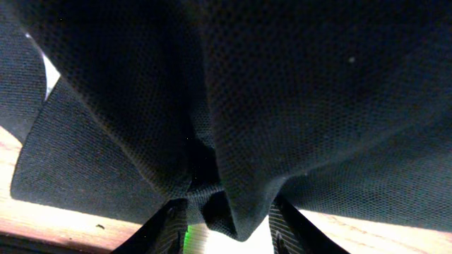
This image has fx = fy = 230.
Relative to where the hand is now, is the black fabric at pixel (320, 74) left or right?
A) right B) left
A) right
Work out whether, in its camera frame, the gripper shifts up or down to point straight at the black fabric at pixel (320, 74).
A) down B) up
B) up
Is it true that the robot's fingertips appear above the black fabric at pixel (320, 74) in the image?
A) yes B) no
B) no
